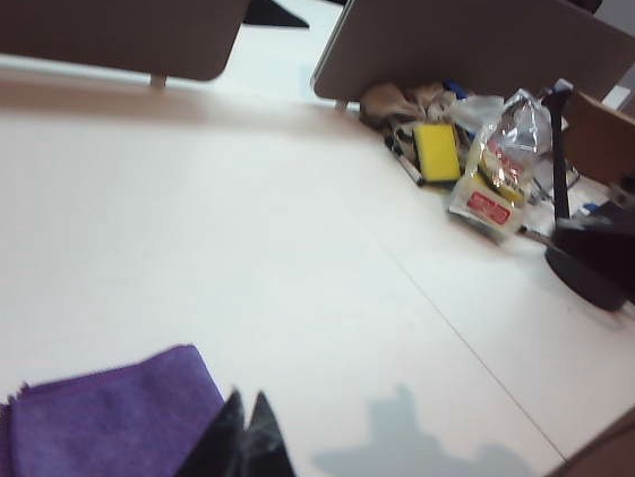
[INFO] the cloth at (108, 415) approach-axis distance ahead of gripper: 187 mm
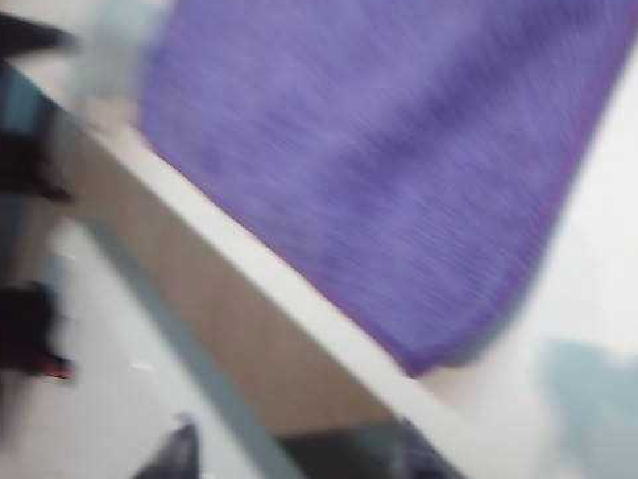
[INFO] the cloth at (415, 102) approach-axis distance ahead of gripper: 133 mm
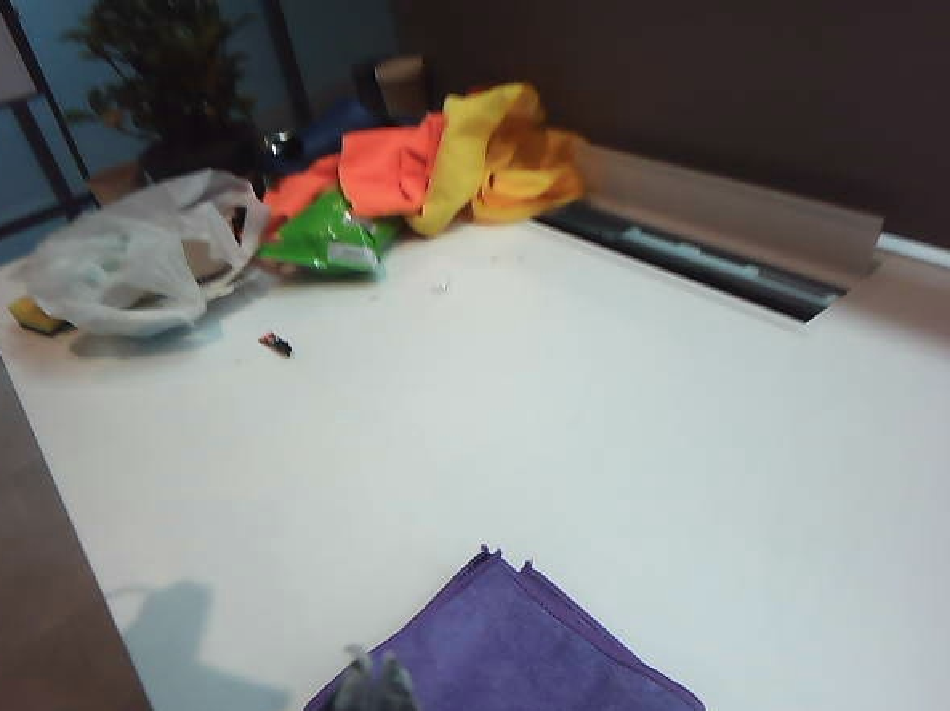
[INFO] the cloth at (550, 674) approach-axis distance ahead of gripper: 190 mm
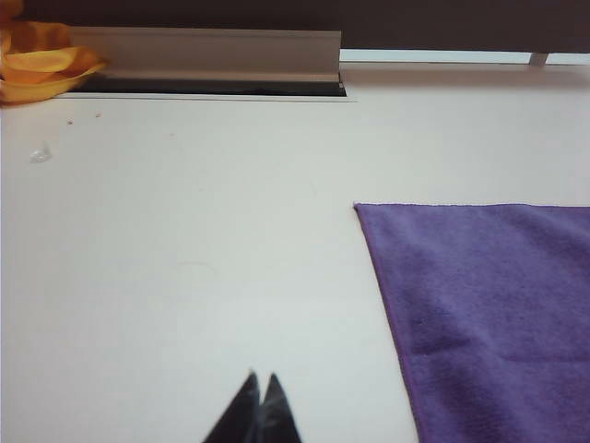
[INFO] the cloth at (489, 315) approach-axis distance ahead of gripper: 127 mm
